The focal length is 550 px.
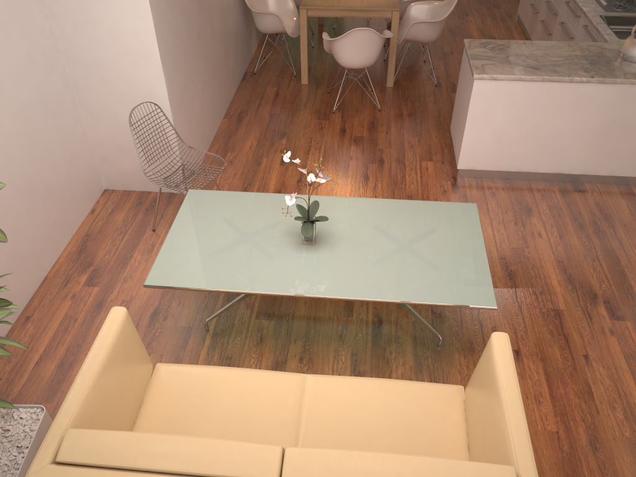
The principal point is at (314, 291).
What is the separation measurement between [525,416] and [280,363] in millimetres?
1564

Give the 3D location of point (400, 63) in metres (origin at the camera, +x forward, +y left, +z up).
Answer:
(6.03, -0.95, 2.51)

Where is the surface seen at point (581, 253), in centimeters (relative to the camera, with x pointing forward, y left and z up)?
(398, -194, 28)

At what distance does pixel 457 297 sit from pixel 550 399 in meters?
0.83

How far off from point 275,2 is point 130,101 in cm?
305

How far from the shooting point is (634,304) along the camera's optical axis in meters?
3.59

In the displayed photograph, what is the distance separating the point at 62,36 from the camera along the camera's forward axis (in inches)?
149

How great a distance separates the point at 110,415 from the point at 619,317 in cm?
308

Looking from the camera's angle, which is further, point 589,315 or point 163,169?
point 163,169

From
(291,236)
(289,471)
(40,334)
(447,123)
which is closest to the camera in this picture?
(289,471)

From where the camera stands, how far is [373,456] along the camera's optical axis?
1.89 metres

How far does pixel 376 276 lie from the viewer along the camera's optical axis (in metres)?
2.98

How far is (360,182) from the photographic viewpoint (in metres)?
4.69

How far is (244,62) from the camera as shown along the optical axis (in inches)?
251

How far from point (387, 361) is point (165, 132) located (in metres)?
2.47

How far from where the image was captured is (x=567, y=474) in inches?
108

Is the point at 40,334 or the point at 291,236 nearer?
the point at 291,236

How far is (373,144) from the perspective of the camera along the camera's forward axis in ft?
16.9

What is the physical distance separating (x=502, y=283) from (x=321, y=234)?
4.49 ft

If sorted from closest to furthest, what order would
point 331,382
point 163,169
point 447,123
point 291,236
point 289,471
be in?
point 289,471
point 331,382
point 291,236
point 163,169
point 447,123

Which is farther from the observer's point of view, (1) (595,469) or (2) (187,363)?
(2) (187,363)

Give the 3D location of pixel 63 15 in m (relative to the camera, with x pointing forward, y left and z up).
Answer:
(3.69, 1.69, 1.86)

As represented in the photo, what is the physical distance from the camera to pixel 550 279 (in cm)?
378
